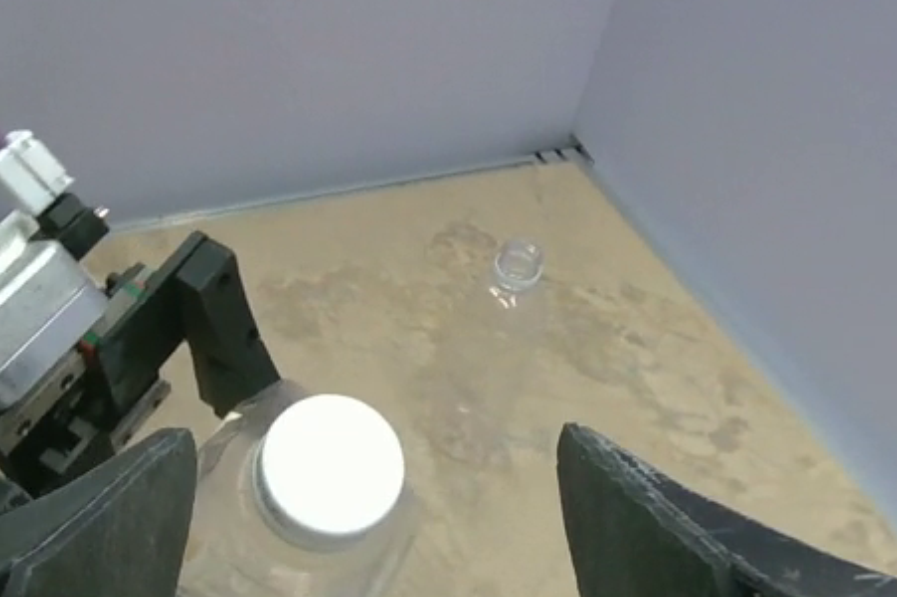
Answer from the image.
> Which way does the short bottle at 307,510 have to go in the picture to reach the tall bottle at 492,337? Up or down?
up
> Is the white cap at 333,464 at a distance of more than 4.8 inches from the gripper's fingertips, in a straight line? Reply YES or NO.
NO
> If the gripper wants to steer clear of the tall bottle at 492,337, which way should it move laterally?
left
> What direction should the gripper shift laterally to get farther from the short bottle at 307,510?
right
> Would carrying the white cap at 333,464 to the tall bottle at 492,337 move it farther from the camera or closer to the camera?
farther
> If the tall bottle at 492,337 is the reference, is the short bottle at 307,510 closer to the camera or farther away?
closer
